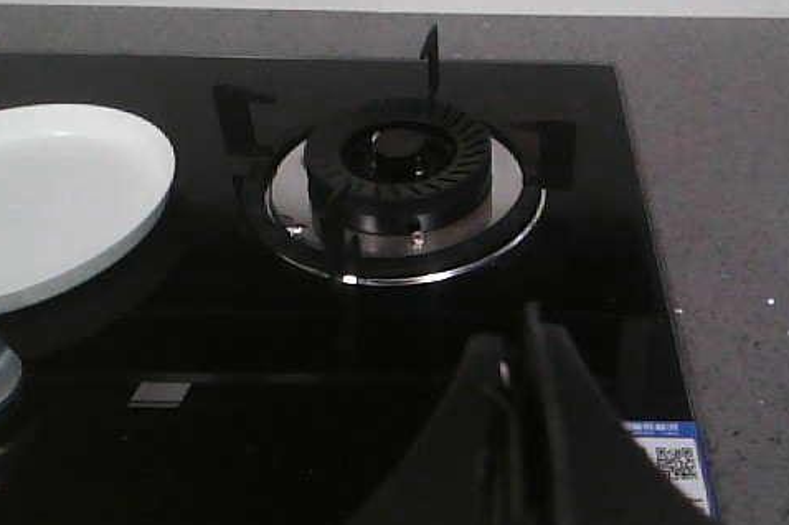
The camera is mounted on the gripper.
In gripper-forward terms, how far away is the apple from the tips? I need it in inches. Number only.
No apple in view.
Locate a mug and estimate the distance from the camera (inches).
Not in this picture.
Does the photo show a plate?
Yep.
